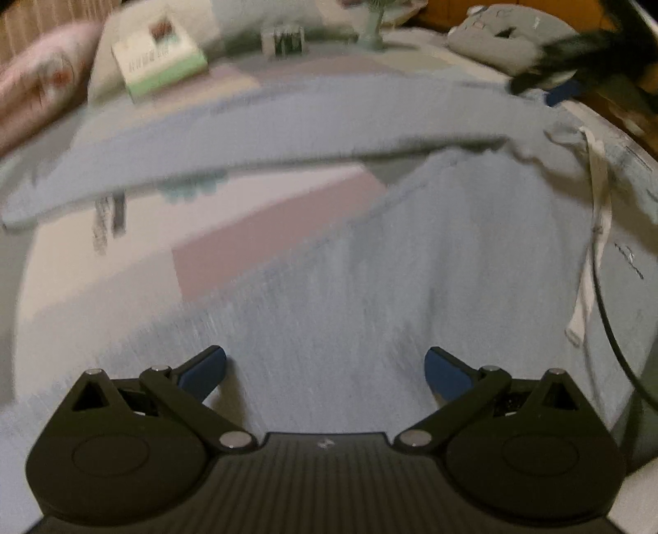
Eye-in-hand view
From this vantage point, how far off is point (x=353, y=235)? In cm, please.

20.5 centimeters

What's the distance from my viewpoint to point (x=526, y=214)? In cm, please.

22.3 centimeters

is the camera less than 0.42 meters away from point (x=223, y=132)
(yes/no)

yes

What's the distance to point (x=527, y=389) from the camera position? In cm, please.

7.4 centimeters

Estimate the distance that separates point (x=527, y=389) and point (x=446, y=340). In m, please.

0.085 meters

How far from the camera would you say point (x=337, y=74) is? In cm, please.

43.6 centimeters

